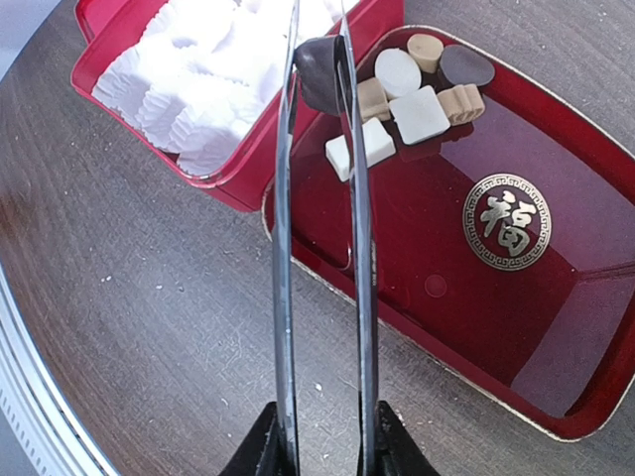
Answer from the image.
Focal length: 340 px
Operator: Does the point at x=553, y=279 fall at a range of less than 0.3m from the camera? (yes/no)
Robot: yes
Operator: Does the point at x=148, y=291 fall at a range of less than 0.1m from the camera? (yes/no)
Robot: no
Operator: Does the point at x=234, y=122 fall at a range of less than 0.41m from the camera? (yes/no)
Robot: yes
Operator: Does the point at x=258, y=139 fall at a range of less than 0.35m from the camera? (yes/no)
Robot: yes
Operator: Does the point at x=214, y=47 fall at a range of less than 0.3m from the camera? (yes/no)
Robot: yes
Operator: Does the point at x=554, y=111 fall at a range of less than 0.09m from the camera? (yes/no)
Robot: no
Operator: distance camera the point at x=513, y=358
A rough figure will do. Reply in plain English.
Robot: Looks like 0.16m.
